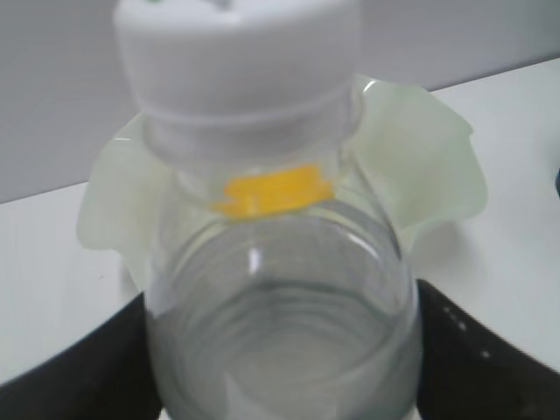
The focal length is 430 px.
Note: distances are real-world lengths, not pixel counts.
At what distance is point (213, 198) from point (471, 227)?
0.16 m

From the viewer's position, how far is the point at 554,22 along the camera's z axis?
402mm

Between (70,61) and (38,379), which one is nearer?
(38,379)

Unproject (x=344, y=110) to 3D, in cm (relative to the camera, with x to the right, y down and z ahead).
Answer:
(5.2, -6.9, 35.0)

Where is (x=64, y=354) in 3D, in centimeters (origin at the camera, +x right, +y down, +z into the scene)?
(-4.0, 3.0, 8.1)

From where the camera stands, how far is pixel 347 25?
1.100ft

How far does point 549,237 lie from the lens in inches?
9.34

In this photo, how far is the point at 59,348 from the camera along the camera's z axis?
21.6 cm

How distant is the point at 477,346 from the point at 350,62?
0.980 feet

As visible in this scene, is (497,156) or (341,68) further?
(341,68)

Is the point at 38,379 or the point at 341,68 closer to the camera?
the point at 38,379

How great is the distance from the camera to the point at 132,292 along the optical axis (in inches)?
9.39

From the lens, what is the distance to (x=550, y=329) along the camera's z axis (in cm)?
19.6

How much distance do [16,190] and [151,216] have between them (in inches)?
5.46

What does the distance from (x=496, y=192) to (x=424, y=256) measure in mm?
73

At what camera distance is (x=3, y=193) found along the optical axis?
0.31 metres

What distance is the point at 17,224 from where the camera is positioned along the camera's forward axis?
0.29 m
